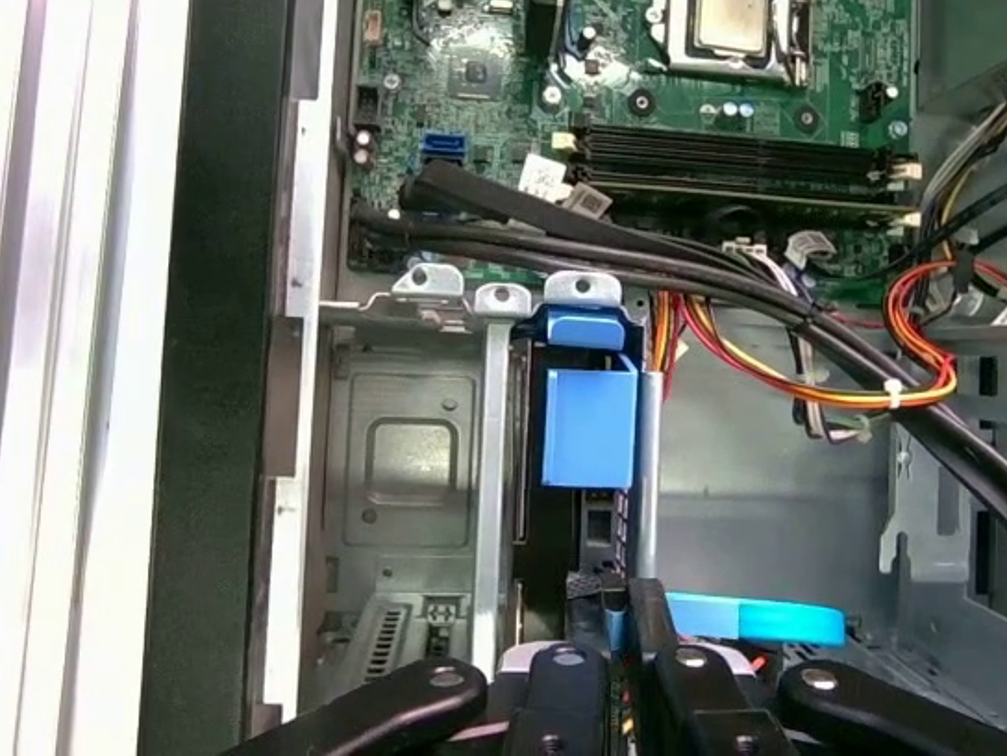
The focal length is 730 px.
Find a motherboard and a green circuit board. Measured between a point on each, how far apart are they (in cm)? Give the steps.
Motherboard: pixel (682, 37), depth ≈ 31.2 cm
Green circuit board: pixel (447, 65), depth ≈ 30.2 cm
Gap in the image plane ≈ 10.0 cm
Depth gap = 31.2 − 30.2 = 1.0 cm
Total distance = √(gap in the image plane² + depth gap²) = √(10.0² + 1.0²) = 10.0 cm
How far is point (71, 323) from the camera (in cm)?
29.5
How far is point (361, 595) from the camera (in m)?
0.299
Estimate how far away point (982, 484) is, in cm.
22.7
